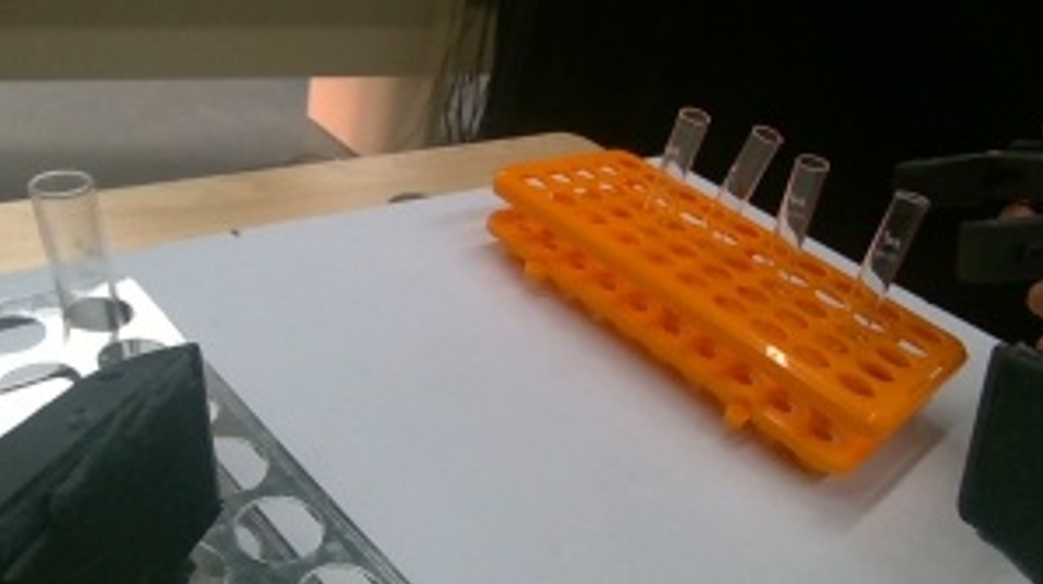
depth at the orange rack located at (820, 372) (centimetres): 33
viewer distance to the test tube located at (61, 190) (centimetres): 19
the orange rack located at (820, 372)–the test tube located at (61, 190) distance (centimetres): 29
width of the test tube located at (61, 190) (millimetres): 14
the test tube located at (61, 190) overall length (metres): 0.04
